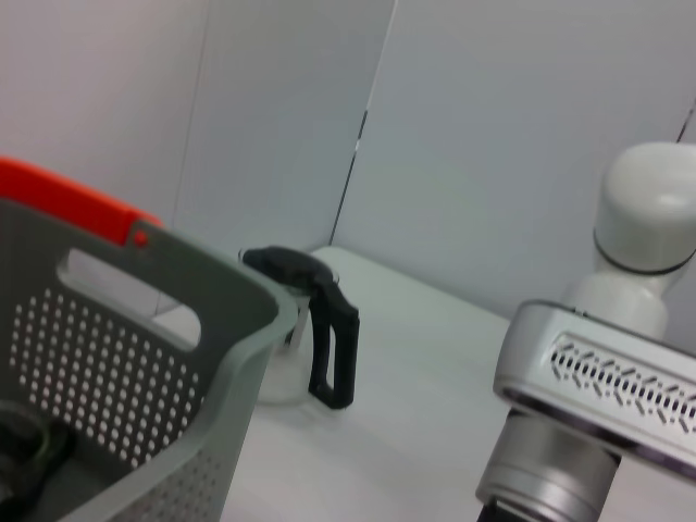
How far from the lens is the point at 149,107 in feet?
1.793

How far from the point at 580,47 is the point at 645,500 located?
499 mm

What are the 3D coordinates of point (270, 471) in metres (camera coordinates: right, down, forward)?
(-0.054, 0.156, 0.501)

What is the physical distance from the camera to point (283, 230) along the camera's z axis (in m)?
0.836

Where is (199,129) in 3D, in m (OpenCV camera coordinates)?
(-0.131, -0.125, 0.613)

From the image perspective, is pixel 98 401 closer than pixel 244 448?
Yes

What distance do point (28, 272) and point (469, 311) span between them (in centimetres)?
59.2

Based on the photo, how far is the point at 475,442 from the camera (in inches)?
23.95

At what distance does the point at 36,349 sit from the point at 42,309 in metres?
0.030

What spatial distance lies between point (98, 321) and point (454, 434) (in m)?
0.343

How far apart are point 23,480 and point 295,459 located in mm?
197

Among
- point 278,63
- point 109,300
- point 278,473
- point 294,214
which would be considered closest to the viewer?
point 109,300

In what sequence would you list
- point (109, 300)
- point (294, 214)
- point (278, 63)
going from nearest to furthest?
point (109, 300), point (278, 63), point (294, 214)

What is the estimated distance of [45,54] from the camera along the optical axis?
0.448 metres

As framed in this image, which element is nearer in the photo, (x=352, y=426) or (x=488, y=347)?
(x=352, y=426)

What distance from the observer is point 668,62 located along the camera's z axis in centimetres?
74.8

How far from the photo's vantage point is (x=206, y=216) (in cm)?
67.8

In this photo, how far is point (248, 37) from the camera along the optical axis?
0.622 metres

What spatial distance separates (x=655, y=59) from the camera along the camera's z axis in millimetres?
753

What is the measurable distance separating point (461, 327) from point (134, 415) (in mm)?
498

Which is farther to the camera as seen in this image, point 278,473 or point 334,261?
point 334,261

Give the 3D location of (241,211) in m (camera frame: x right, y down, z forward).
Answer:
(-0.110, -0.059, 0.732)

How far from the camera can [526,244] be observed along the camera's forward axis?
0.870 meters
